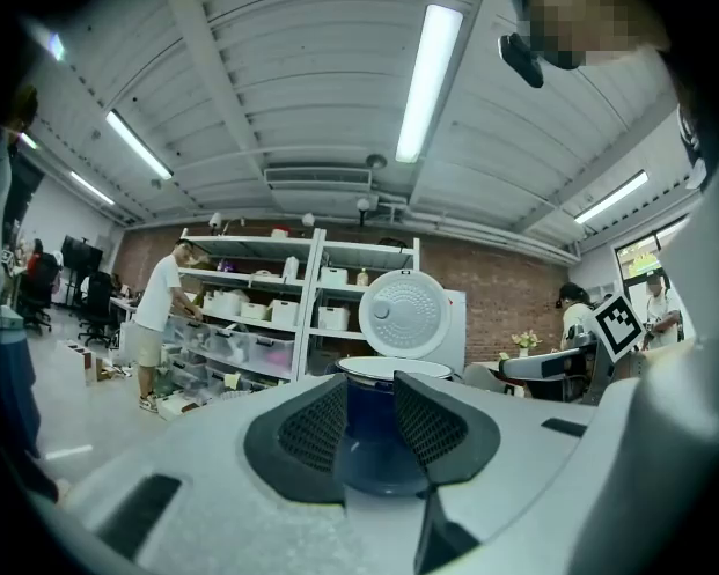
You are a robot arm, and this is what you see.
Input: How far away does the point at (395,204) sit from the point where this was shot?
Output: About 201 cm
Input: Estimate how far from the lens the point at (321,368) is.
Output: About 143 cm
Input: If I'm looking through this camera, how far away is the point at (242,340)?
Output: About 139 cm
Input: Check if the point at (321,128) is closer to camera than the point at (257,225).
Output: Yes
